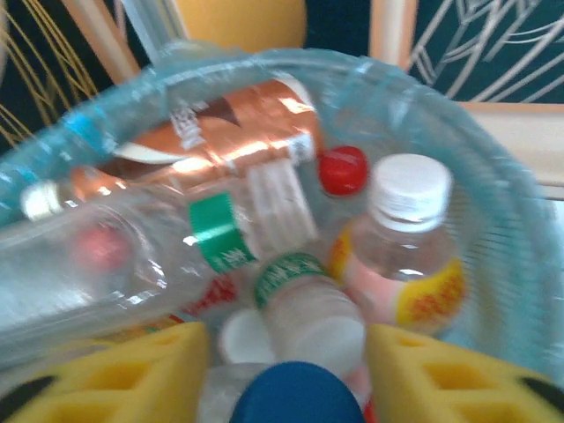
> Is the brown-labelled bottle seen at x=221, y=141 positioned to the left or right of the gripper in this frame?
Left.
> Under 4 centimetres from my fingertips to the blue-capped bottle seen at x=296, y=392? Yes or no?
Yes.
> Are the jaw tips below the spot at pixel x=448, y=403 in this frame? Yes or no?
No.
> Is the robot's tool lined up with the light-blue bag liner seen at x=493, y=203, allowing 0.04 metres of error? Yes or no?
No.
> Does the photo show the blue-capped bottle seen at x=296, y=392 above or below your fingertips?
Below.
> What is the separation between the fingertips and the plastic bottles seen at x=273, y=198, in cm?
6.5 centimetres.
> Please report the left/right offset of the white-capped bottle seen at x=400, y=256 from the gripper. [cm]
5.1 centimetres right.
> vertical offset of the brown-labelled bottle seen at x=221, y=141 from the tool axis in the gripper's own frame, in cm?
2.5 centimetres up.
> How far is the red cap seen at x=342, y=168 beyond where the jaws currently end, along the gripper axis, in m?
0.125 metres.
